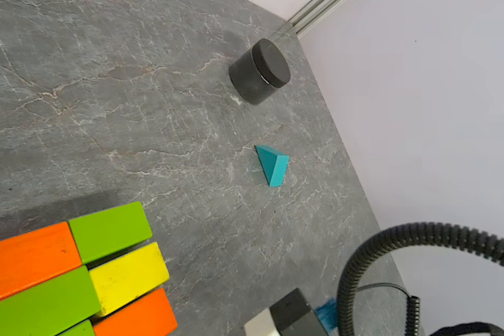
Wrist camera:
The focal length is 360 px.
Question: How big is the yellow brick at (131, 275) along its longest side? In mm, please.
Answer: Estimated 54 millimeters.

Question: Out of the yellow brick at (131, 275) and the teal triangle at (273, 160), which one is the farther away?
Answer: It would be the teal triangle.

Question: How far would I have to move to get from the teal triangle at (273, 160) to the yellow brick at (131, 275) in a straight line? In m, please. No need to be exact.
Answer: Roughly 0.26 meters.

